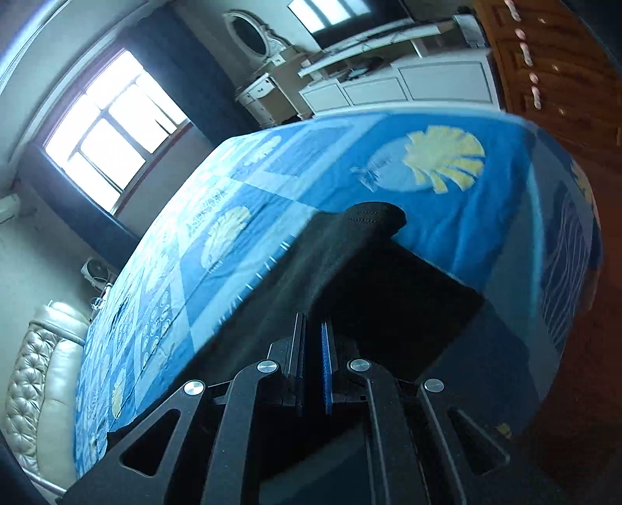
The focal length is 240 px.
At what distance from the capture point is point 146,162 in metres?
2.32

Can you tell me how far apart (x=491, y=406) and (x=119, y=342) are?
84.4 centimetres

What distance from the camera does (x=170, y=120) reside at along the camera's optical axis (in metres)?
2.29

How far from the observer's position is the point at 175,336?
1.051ft

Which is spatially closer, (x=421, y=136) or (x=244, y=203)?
(x=421, y=136)

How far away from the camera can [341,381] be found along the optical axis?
0.230 feet

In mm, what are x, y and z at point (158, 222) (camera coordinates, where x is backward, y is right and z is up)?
(-1127, -879, 205)

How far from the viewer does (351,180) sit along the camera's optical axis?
292 millimetres

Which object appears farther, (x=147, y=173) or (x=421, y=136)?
(x=147, y=173)

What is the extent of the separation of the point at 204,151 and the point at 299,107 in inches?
57.40

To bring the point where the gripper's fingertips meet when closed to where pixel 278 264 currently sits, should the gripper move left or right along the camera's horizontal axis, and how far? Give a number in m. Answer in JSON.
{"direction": "left", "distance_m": 0.043}

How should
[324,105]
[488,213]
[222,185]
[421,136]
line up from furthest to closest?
[324,105] > [222,185] > [421,136] > [488,213]

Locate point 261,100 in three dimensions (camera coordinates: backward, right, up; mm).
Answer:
(-2065, -564, 1653)

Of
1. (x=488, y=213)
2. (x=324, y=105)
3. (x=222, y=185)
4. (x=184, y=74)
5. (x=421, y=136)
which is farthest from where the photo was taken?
(x=184, y=74)

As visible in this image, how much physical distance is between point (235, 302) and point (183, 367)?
12.3 cm

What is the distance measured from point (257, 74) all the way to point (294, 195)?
8.628ft

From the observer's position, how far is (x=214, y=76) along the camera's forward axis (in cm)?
212.6

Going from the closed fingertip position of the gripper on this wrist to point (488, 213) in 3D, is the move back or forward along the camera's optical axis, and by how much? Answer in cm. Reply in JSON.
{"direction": "forward", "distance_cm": 3.2}

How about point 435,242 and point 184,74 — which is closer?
point 435,242

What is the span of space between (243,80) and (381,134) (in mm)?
2989

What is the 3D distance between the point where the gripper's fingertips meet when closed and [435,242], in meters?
0.12

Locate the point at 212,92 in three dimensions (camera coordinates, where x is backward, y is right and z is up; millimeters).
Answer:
(-2206, -1252, 2038)

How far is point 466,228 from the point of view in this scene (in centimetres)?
16.7

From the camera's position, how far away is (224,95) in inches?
90.37

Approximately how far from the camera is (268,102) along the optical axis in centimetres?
207.2

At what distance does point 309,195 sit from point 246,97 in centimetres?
259.8

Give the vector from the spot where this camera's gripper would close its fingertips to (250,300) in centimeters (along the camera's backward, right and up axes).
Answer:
(-13.1, -7.4, -1.0)
